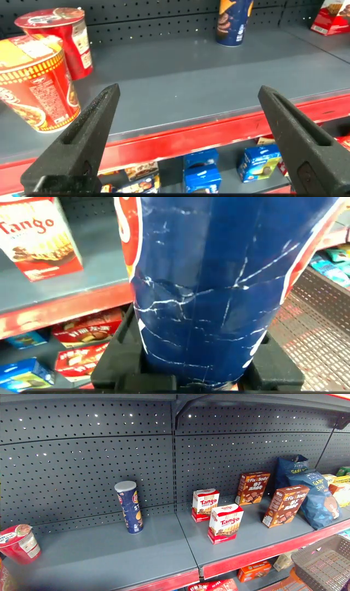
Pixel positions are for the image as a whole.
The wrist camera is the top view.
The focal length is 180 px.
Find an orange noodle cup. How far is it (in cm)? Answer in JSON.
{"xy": [35, 81], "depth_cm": 18.1}
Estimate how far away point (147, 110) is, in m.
0.26
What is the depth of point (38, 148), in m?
0.21
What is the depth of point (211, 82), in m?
0.31
